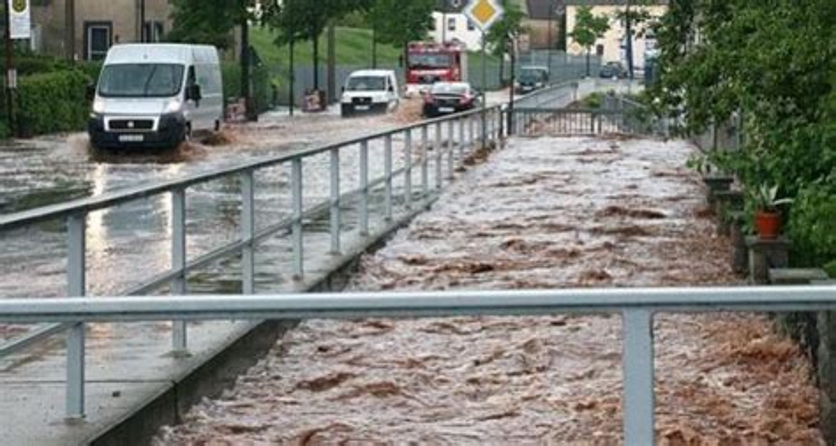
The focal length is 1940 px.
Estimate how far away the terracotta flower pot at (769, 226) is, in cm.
1345.3
